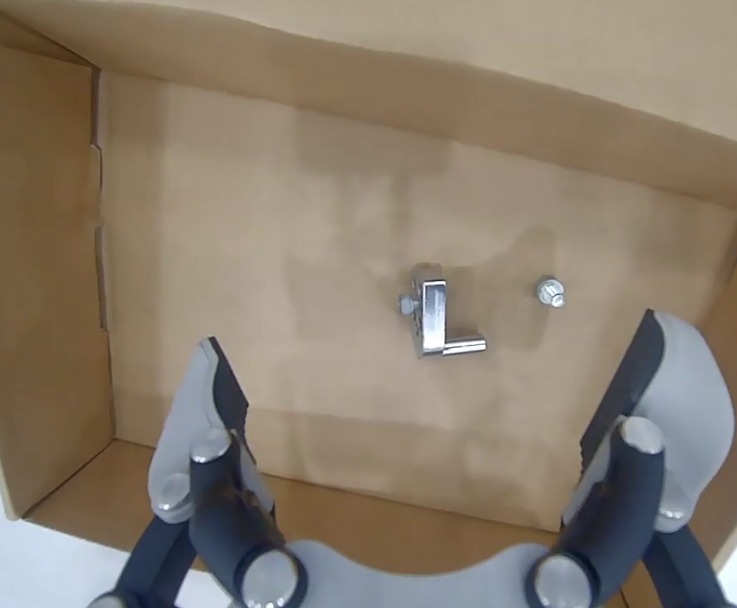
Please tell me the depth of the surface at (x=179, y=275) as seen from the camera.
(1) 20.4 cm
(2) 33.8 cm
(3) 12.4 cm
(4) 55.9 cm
1
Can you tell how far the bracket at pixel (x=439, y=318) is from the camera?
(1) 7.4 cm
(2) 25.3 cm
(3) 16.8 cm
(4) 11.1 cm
3
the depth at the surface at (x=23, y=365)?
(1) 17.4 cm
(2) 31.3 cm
1
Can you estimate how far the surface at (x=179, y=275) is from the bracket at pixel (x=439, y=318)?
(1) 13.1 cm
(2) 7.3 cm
1
